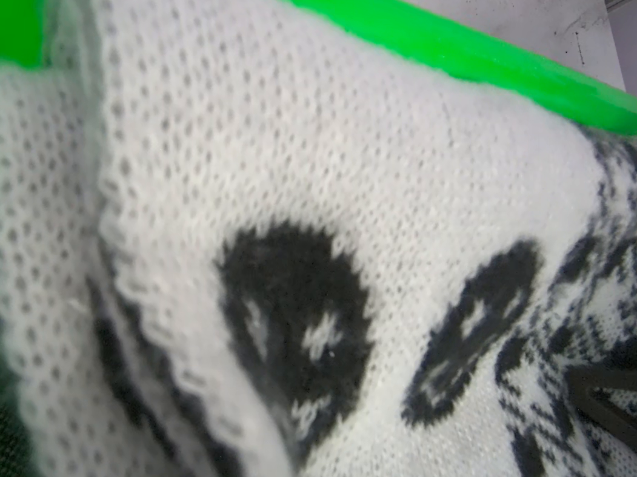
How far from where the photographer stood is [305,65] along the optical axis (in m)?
0.069

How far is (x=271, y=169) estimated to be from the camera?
0.066m

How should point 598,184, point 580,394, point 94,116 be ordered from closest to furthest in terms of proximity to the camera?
point 94,116 → point 598,184 → point 580,394

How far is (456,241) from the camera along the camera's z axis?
0.107m

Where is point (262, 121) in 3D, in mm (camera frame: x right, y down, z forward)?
(-9, -17, 63)

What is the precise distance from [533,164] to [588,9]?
0.518 meters

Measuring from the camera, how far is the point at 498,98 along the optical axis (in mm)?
117

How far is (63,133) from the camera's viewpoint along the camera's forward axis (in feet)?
0.177

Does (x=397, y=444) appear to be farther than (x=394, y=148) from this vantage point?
Yes

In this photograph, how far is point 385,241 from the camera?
0.090 meters

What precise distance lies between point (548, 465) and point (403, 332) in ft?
0.396

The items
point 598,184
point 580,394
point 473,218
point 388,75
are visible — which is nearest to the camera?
point 388,75

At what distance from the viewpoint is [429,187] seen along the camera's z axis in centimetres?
9.5

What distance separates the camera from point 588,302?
184mm

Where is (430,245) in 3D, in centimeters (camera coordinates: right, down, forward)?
(2.3, 0.2, 10.1)

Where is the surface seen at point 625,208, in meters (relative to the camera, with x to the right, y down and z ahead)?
(0.093, -0.008, 0.159)

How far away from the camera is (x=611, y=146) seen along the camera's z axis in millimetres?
157

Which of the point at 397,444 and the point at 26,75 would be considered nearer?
the point at 26,75

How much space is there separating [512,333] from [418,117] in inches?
3.78

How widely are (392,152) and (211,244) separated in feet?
0.136

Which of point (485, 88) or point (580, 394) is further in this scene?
point (580, 394)
